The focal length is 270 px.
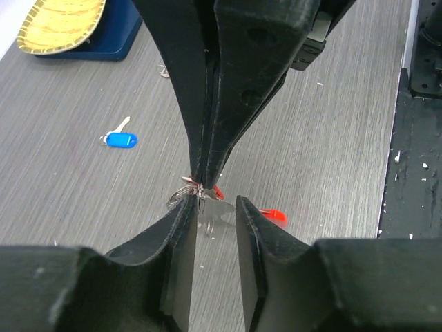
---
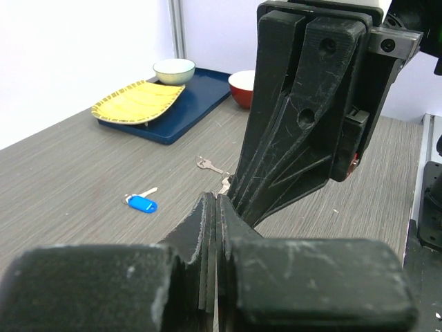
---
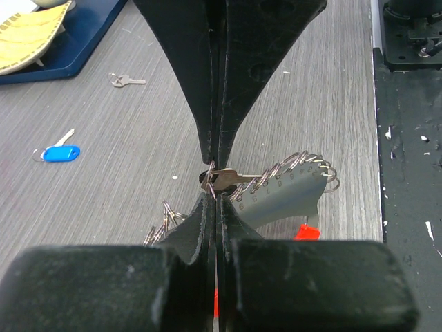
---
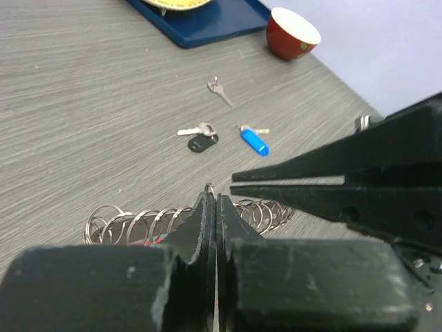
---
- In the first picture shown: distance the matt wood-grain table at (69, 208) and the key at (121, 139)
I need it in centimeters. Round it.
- 12 cm
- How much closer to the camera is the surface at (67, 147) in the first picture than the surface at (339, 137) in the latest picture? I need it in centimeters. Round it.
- 7 cm
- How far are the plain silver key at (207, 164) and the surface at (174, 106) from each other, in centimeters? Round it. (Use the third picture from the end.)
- 24 cm
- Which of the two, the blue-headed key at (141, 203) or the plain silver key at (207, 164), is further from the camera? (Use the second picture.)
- the plain silver key
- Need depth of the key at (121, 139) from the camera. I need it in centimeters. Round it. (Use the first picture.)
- 40 cm
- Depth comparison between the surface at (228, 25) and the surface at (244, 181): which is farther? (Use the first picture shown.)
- the surface at (244, 181)
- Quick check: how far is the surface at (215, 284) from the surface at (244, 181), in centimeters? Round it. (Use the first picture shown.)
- 12 cm
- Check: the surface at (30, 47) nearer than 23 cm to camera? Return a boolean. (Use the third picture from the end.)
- false
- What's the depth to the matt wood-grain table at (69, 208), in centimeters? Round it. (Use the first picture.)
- 38 cm
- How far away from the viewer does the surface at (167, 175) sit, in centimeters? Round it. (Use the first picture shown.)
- 36 cm
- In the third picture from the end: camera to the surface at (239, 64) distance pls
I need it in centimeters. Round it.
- 81 cm
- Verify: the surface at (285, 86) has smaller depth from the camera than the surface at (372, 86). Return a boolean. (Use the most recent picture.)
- true
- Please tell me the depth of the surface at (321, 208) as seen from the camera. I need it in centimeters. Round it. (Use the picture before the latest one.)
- 23 cm
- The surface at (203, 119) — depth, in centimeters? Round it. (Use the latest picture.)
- 37 cm
